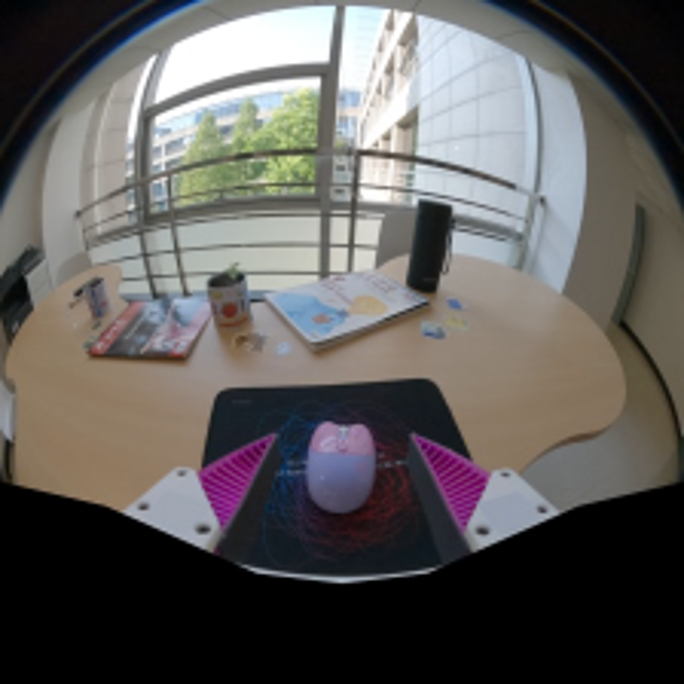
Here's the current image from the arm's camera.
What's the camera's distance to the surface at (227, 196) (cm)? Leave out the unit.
151.2
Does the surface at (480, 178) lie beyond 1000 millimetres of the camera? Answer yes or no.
yes
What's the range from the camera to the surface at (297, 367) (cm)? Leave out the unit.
37.8
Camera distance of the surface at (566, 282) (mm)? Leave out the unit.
1247
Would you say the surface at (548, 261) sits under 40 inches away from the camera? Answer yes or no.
no
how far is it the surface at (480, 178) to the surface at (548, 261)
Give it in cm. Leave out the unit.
74.8
